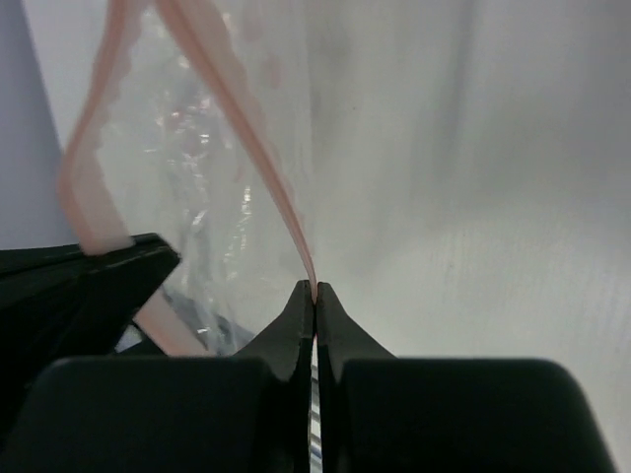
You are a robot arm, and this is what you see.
[INFO] lens-to-point <533, 154> distance (centimetres): 18.0
[INFO] distance camera to point <412, 255> (centimetres): 23.8
[INFO] dist point <218, 139> to point <412, 255> (centimetres): 18.6
[INFO] camera-to-point <231, 65> distance (centimetres): 28.1
[INFO] point <58, 333>/point <218, 139> closer to camera: point <58, 333>
